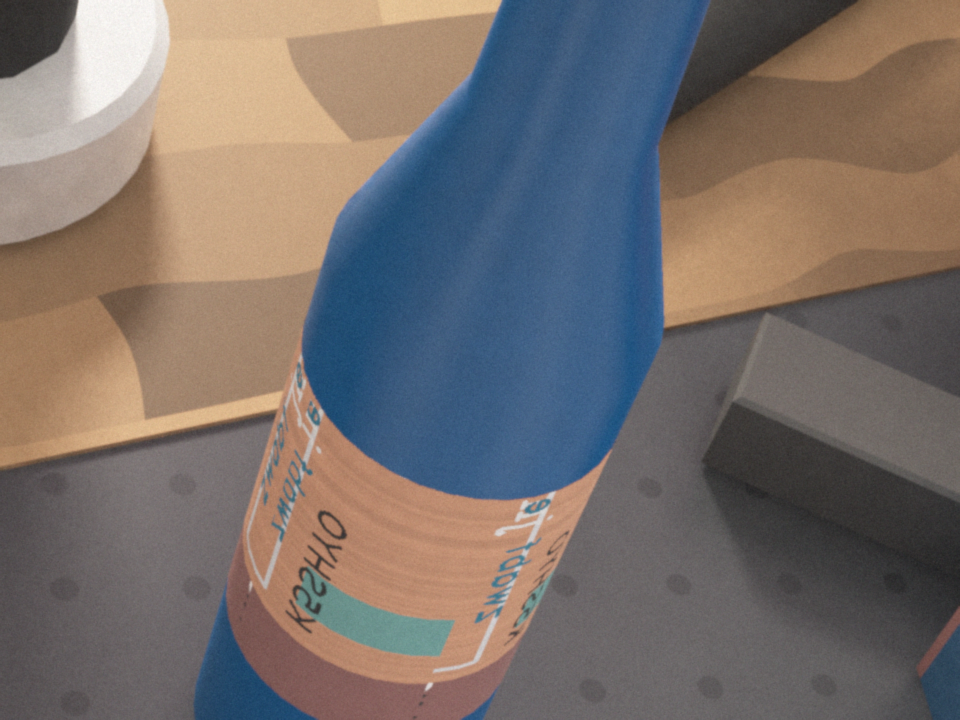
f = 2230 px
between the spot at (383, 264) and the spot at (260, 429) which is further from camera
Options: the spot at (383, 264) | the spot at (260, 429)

the spot at (260, 429)

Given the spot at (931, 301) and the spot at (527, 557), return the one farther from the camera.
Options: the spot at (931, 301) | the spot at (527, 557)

the spot at (931, 301)

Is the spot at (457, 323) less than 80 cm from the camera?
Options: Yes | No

Yes

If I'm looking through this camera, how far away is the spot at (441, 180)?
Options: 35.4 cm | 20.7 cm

35.4 cm

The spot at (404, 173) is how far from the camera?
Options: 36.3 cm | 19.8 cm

36.3 cm

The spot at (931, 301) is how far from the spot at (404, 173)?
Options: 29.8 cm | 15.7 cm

29.8 cm

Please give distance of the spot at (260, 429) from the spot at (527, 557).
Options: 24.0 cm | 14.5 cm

14.5 cm

